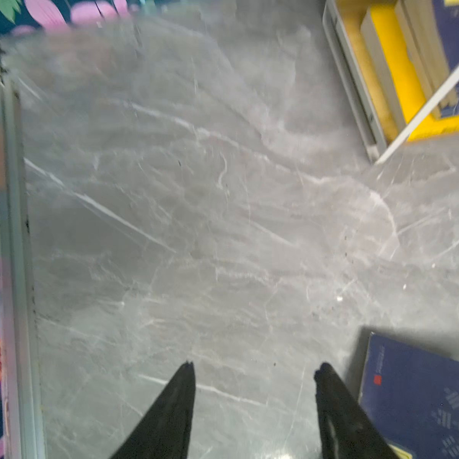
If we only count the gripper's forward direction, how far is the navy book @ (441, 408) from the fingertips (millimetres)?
The navy book @ (441, 408) is 62mm ahead.
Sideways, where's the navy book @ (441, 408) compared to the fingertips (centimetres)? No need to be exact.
That's 15cm to the right.
